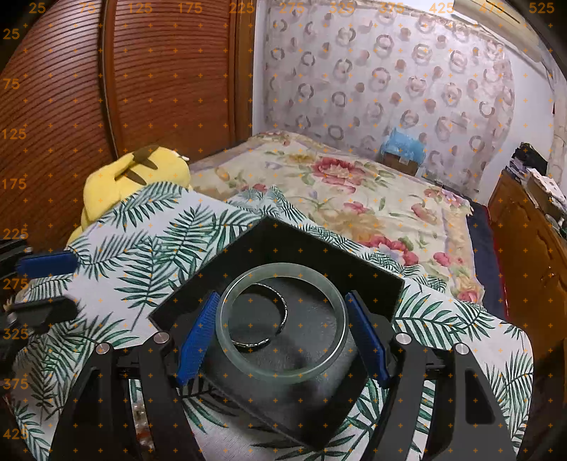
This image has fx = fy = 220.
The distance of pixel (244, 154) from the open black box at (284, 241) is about 929 mm.
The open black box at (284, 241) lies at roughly 185 mm from the camera.
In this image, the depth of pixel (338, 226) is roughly 699 mm.
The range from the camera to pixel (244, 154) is 997 mm.
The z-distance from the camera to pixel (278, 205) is 665 mm.
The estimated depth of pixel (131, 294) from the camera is 183 mm.
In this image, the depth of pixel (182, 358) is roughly 65 mm.
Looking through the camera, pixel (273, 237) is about 189 mm away.
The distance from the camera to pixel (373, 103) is 1466 mm.
